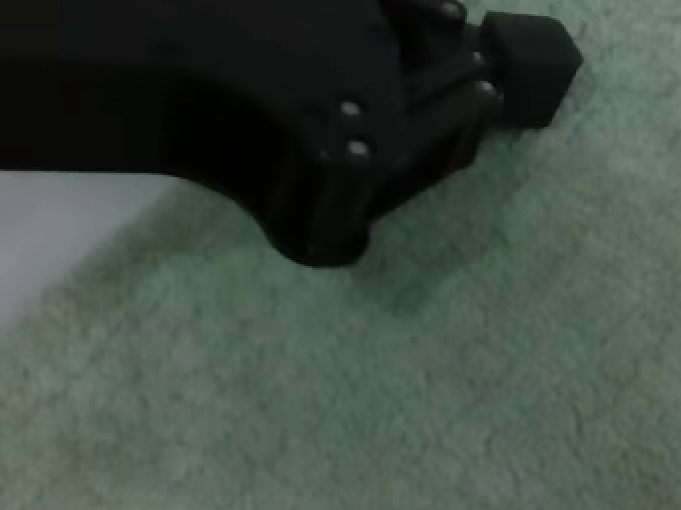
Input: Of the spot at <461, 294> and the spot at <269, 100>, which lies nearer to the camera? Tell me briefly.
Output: The spot at <269, 100>, by the look of it.
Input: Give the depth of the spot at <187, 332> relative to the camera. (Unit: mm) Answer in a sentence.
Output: Its depth is about 242mm.
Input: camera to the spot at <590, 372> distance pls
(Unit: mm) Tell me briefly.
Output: About 225mm from the camera.
